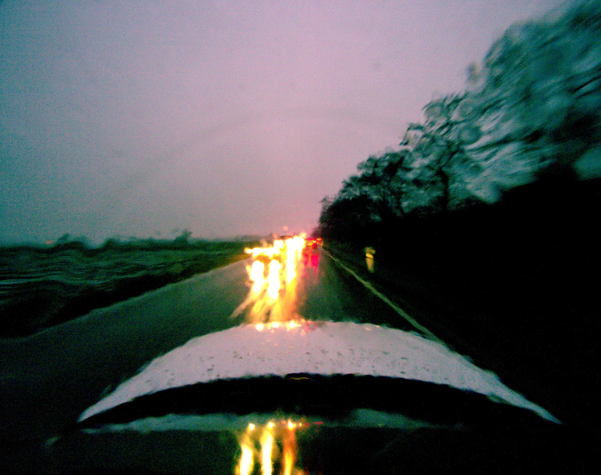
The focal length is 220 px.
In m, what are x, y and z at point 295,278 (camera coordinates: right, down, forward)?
(-0.37, 1.59, 8.58)

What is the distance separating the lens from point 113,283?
14311mm

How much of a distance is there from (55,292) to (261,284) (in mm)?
12825

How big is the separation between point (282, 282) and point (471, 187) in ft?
46.4

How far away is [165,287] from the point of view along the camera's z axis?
321 inches

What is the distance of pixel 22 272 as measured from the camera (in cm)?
2276

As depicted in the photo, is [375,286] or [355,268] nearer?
[375,286]

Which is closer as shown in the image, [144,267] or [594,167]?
[594,167]

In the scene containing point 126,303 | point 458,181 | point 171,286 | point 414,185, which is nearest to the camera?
point 126,303

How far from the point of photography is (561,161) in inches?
329

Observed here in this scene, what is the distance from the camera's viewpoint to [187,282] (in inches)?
359

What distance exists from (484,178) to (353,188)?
1463 centimetres

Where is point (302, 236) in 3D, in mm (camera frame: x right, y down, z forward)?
(-303, 45, 24070)

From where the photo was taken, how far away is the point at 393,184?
23458mm

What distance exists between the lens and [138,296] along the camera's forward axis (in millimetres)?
7086

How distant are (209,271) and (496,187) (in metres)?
14.6

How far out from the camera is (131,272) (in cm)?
1882

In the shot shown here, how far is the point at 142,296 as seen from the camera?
671cm

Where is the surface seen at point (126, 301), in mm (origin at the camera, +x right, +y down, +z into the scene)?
(-4919, 1776, 6226)

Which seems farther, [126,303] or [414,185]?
[414,185]

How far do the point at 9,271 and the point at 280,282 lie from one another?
33598 millimetres

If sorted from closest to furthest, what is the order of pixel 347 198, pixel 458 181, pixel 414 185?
pixel 458 181, pixel 414 185, pixel 347 198

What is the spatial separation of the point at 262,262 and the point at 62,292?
37.9 feet
